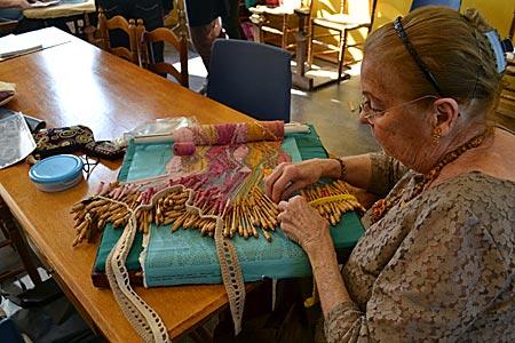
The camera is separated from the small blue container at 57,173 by 51.1 in.
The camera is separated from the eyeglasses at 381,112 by 40.4 in.
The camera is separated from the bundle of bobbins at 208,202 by 46.5 in.
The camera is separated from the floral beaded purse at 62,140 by 56.5 in.
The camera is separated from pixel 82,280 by 42.7 in.
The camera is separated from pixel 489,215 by 36.2 in.
